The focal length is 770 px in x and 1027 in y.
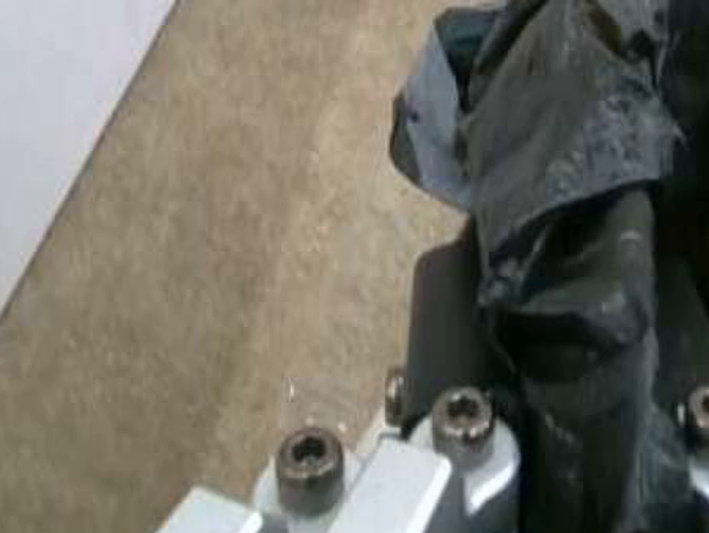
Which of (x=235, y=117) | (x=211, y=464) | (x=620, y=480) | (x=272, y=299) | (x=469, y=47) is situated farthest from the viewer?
(x=235, y=117)

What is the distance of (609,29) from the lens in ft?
0.36

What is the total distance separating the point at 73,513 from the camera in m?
0.47

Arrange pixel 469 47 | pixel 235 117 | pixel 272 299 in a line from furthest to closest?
pixel 235 117 > pixel 272 299 > pixel 469 47

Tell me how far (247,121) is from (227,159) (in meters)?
0.03

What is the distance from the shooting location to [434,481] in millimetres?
86

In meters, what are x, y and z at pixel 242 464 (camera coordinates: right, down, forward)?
(-0.067, 0.092, 0.499)

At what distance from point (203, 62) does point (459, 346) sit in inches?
22.52

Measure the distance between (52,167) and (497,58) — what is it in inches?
17.71

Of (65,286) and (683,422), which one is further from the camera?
(65,286)

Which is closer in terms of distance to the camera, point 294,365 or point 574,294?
point 574,294

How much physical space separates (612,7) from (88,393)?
0.45m

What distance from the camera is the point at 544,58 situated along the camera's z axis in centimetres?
11.3

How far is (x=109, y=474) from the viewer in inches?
19.08

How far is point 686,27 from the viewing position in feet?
0.41

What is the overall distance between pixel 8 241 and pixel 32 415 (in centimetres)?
7.9

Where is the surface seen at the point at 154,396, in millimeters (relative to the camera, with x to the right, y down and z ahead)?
(-123, 61, 512)

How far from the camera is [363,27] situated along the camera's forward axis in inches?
27.63

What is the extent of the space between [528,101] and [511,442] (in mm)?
39

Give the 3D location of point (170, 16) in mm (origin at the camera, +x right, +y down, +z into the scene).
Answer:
(-150, -157, 667)

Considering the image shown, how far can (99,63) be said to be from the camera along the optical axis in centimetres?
54.8

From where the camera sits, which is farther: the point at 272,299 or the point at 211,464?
the point at 272,299

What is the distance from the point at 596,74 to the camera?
107mm
